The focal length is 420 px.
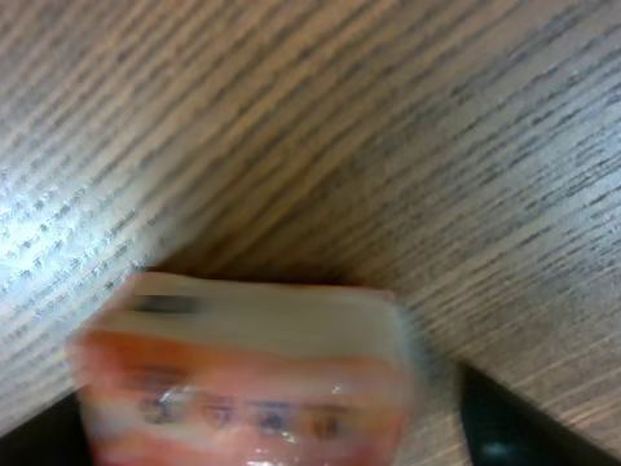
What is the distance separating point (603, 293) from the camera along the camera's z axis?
0.300 ft

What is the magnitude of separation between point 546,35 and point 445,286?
0.050 meters

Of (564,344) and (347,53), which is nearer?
(347,53)

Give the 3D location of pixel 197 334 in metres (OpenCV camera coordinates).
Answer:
(-0.019, 0.017, 0.070)

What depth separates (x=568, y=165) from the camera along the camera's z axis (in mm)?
81

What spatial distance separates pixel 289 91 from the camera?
7.5 centimetres

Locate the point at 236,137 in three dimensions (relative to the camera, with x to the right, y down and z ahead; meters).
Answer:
(-0.014, -0.018, 0.077)

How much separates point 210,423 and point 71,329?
0.047m

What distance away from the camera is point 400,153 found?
0.259 ft

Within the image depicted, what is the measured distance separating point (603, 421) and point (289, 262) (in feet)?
0.291

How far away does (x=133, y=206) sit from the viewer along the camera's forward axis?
0.270 feet

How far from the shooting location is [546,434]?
65mm

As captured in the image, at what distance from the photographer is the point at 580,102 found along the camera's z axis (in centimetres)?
7.6

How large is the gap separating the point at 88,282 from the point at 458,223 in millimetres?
78

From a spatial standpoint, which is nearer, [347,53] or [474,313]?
[347,53]

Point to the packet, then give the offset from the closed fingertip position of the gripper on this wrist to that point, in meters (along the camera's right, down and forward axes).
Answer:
[249,376], offset (-0.006, -0.012, -0.029)

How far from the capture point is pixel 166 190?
8.1 centimetres
